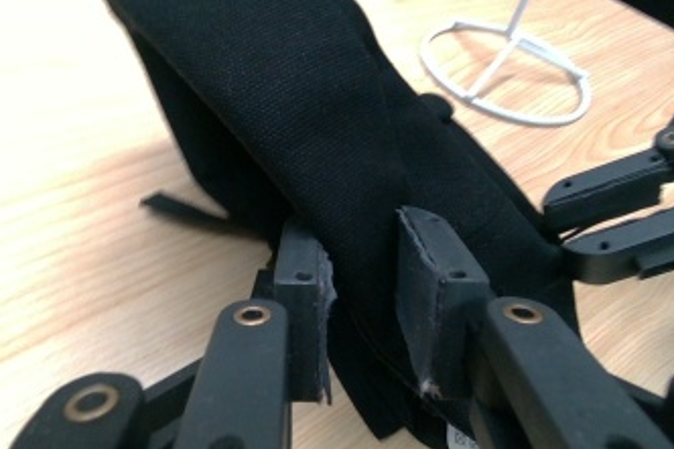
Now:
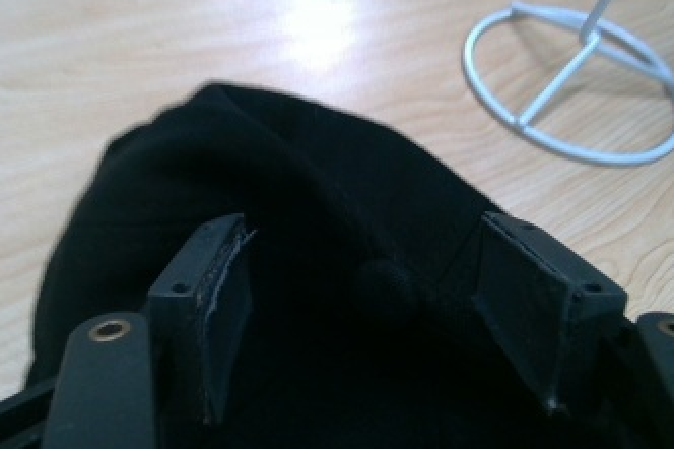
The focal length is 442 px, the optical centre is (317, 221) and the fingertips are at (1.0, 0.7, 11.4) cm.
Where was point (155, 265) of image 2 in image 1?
[235, 121]
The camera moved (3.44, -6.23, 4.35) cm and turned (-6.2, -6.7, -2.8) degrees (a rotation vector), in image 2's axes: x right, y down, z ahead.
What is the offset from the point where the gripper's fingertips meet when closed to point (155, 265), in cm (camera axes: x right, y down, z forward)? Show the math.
Same point in image 1: (235, 121)
Lens distortion: small
Without the rotation = (235, 121) rotated by (6.2, 6.7, 2.8) degrees = (292, 68)
Shift in y = 68 − 265 = -197 px
Pixels from centre = 68 − 221 = -153 px
Depth = (focal length × move down − pixels from centre × move ahead) / shift = (442 × (-6.23) − (-153) × 4.35) / (-197) = (-2753.66 − (-665.55)) / (-197) = -2088.11 / (-197) = 10.6 cm
Right of the camera = (x − centre x) × depth / focal length = (155 − 317) × 10.6 / 442 = -3.9 cm
Down from the camera = (y − centre y) × depth / focal length = (265 − 221) × 10.6 / 442 = 1.1 cm
Offset = (right, down, depth) − fingertips = (-3.9, 1.1, 10.6) − (1.0, 0.7, 11.4) = (-4.9, 0.4, -0.8) cm
Would closing now pinch that exact spot? maybe
